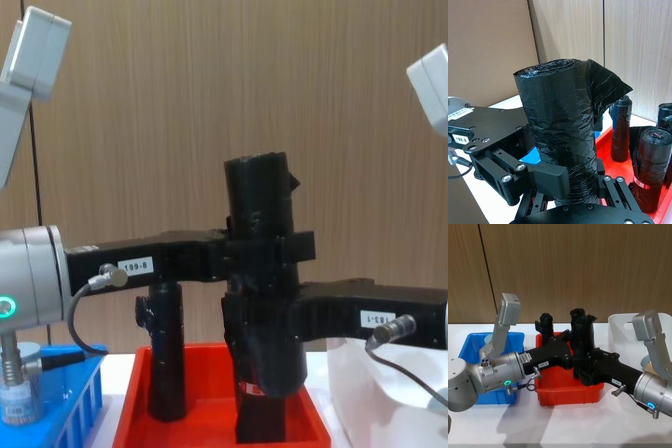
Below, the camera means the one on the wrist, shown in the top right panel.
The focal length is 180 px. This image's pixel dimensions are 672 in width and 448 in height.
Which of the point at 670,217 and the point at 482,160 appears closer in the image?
the point at 482,160

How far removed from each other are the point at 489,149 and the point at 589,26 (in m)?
0.586

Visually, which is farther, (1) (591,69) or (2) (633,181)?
(2) (633,181)

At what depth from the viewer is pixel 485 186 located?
42.8 centimetres

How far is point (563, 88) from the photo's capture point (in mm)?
104

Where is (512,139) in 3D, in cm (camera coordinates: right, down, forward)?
(-3.6, 2.1, 14.3)

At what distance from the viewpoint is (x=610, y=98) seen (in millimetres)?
122

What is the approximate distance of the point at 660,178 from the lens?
27.5 centimetres

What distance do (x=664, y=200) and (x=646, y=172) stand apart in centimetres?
5.0

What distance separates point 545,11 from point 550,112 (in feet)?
2.442

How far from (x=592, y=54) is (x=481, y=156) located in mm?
591

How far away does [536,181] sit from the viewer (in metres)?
0.108

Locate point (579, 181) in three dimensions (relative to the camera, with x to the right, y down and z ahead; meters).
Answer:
(0.014, 0.050, 0.131)

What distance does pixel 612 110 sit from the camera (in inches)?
15.24

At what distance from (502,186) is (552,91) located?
5.8 centimetres

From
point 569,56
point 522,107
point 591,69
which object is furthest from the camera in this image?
point 569,56

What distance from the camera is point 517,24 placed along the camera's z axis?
77.2cm

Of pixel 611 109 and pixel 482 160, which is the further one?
pixel 611 109

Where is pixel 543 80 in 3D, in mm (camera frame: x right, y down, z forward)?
(-9, -17, 100)

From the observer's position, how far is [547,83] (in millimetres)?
101

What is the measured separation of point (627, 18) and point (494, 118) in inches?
19.19

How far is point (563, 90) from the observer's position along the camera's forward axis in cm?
10.4

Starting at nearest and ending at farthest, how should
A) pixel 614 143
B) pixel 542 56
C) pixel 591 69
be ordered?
1. pixel 591 69
2. pixel 614 143
3. pixel 542 56
